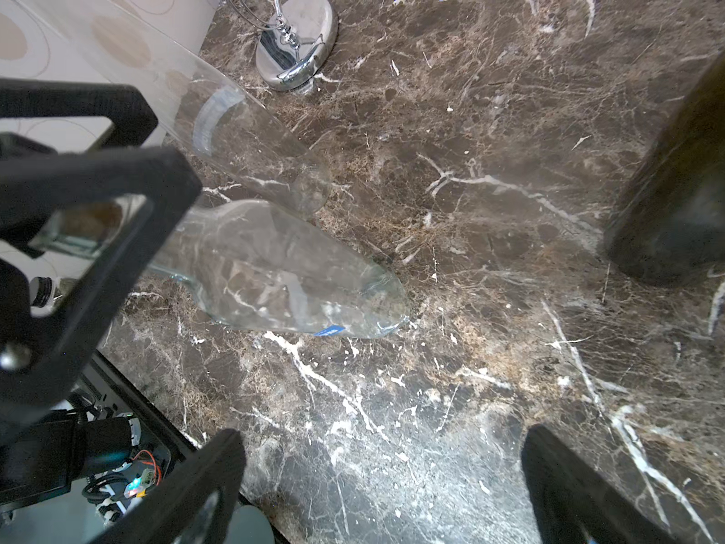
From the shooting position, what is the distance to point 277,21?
45.1cm

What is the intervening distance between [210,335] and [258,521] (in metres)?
0.222

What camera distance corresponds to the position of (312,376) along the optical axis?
1.138 feet

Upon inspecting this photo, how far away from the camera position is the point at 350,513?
295 millimetres

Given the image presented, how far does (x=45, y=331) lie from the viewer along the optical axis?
0.307ft

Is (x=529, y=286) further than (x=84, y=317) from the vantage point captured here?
Yes

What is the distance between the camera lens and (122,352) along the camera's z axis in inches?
21.06

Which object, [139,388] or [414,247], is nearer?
[414,247]

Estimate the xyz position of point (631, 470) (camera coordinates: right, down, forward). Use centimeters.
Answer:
(19.1, 13.1, 20.3)

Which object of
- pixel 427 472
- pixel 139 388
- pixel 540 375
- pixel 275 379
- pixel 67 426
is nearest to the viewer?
pixel 540 375

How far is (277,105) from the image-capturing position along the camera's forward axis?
0.477 m

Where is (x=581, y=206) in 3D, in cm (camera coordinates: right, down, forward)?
(19.1, -5.4, 25.2)

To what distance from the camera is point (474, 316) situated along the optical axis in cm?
27.6

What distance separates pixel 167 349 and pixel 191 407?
10.1cm

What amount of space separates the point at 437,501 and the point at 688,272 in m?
0.245

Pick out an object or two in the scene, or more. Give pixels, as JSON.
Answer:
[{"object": "blue scrap", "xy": [329, 331]}, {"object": "clear bottle", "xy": [278, 274]}]

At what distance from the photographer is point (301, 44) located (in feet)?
1.472

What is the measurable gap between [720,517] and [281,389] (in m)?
0.372
